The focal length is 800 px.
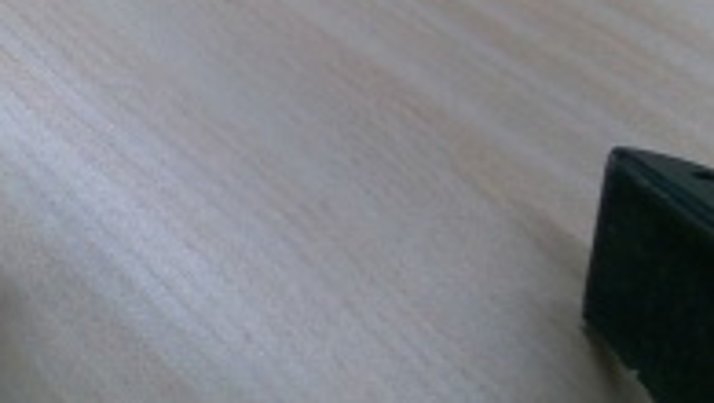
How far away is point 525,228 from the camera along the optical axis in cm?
15.0

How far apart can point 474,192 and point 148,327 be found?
0.06 metres

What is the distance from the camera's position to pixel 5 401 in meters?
0.12

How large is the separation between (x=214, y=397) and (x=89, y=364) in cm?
2.2

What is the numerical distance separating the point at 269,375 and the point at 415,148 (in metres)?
0.05

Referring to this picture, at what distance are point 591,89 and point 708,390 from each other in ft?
0.28

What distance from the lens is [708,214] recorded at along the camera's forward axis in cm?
8.9

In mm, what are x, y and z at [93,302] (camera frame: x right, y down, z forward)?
(-46, 18, 134)

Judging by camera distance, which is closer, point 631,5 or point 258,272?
point 258,272

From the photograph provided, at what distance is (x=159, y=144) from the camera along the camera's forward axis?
0.15 meters

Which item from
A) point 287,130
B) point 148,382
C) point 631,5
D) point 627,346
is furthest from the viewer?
point 631,5

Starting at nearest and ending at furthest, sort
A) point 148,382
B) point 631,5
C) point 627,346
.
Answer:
point 627,346 < point 148,382 < point 631,5

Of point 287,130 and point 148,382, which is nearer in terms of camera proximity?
point 148,382

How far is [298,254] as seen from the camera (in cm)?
14.2

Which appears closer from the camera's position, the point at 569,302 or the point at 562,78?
the point at 569,302

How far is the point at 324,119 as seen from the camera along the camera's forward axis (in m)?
0.15

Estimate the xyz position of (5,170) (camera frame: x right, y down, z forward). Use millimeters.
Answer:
(-66, -6, 142)

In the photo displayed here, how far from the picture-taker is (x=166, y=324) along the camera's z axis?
13.4 centimetres

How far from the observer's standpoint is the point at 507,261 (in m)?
0.15

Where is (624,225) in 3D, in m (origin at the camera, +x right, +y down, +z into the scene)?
(0.031, 0.003, 0.101)

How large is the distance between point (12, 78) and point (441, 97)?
0.281 feet

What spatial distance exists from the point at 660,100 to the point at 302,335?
8.5 centimetres

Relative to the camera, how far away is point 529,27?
6.68 inches
